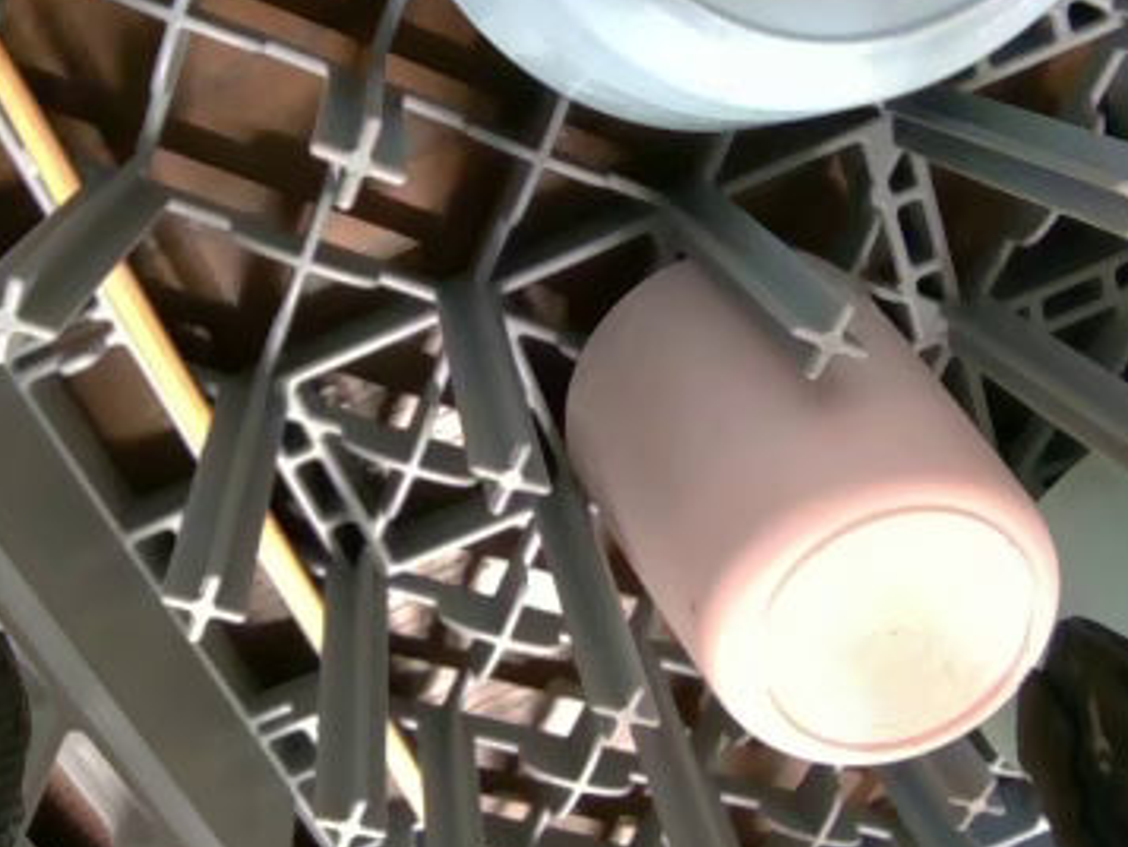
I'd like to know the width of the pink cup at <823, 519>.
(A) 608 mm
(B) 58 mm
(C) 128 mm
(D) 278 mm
(B)
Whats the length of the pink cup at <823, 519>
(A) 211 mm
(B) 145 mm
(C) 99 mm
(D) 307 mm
(C)
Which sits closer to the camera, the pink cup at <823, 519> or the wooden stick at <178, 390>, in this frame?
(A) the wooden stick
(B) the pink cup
(B)
